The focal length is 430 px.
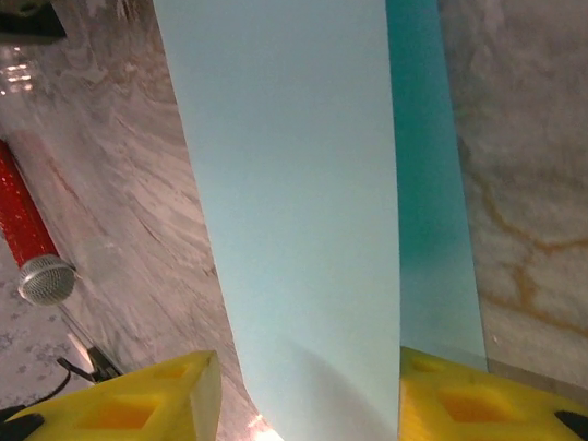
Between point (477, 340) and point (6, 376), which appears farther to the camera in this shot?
point (6, 376)

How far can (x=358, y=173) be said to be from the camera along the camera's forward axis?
0.312 feet

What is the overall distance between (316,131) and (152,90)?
0.093 meters

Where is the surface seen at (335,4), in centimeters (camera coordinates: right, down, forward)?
(0.8, -4.4, 8.5)

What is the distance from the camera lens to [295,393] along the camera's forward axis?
0.507 ft

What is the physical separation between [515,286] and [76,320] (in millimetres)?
611

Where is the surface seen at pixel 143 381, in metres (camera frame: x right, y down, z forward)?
(-0.027, 0.028, 0.076)

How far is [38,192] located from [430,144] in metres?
0.479

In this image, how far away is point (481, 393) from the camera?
72 mm

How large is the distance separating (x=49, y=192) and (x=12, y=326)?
376 mm

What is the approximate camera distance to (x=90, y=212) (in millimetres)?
312

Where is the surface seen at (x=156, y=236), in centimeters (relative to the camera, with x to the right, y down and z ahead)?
(-7.1, 0.8, 22.0)

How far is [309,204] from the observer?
4.40 inches

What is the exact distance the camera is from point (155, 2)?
13.8 cm

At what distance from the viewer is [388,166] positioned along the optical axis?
8.8cm

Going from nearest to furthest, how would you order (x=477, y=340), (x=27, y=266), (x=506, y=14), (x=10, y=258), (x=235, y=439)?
1. (x=506, y=14)
2. (x=477, y=340)
3. (x=235, y=439)
4. (x=27, y=266)
5. (x=10, y=258)

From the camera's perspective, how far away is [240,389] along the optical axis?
206 millimetres

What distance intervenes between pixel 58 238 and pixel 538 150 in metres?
0.492

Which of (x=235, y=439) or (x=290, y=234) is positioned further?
(x=235, y=439)

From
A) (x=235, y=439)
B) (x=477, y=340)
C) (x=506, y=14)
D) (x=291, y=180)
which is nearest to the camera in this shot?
(x=506, y=14)

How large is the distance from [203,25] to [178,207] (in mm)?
85

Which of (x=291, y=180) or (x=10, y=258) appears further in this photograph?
(x=10, y=258)

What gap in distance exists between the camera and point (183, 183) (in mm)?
173
